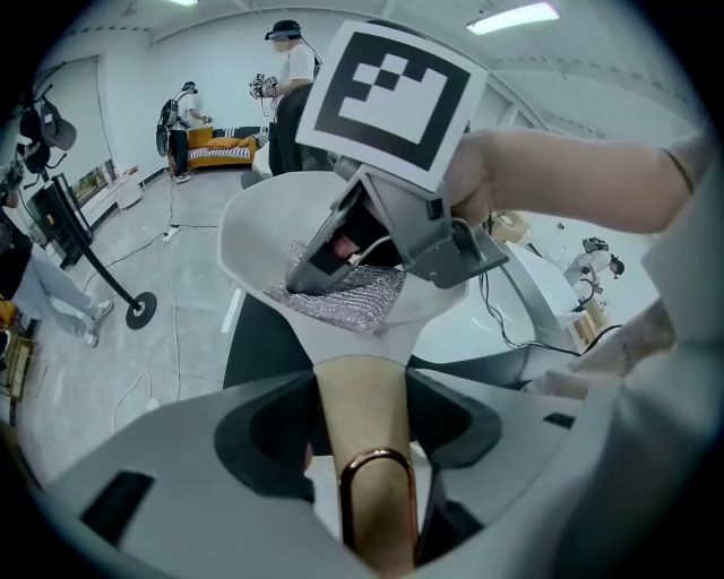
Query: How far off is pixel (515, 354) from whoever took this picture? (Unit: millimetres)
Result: The depth is 247 millimetres.
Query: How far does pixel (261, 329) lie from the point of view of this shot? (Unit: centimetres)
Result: 19 centimetres, roughly.
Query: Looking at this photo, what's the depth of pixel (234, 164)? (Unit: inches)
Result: 84 inches, roughly.
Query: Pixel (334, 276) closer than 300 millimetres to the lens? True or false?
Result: True.
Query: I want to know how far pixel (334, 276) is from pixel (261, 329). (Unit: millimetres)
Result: About 133 millimetres.
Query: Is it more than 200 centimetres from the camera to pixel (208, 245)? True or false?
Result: False.
